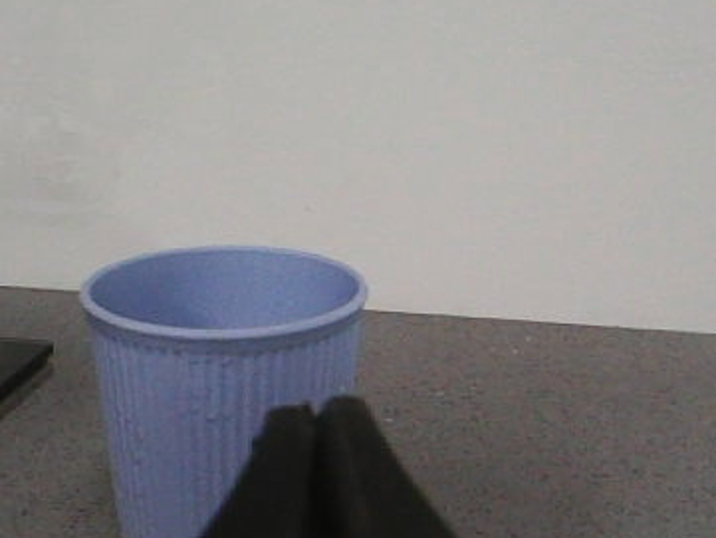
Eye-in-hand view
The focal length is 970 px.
The camera depth at pixel x=395, y=169 is 567mm.
The camera depth at the light blue ribbed cup at x=223, y=411 is 251mm.
The camera depth at pixel x=504, y=282 is 580mm.
The camera depth at pixel x=387, y=461 is 92mm.
The camera depth at pixel x=58, y=344 is 517mm.
The camera depth at pixel x=38, y=2 is 563mm.
Between pixel x=703, y=68 and pixel x=225, y=364, the one more in the foreground is pixel x=225, y=364.
